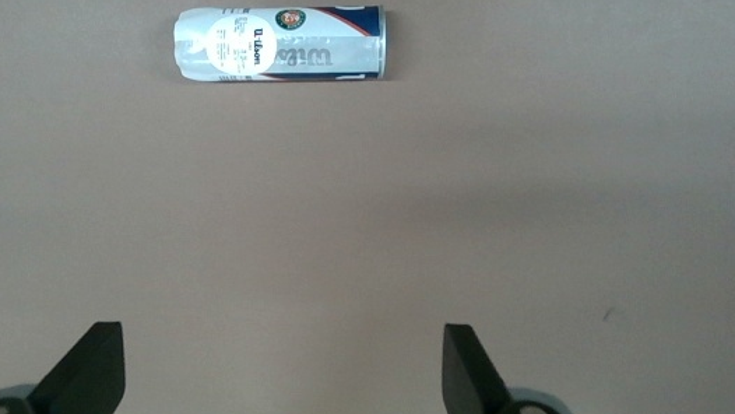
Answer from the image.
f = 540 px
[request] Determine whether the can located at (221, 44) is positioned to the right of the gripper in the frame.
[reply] No
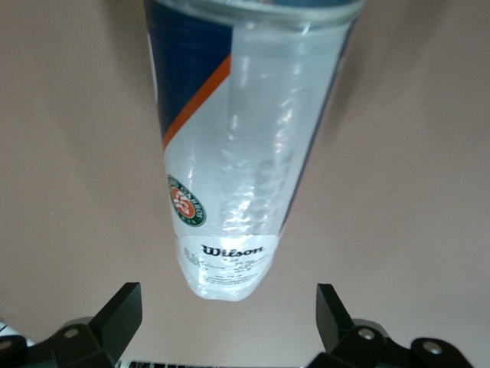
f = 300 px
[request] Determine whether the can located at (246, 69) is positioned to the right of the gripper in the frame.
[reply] Yes
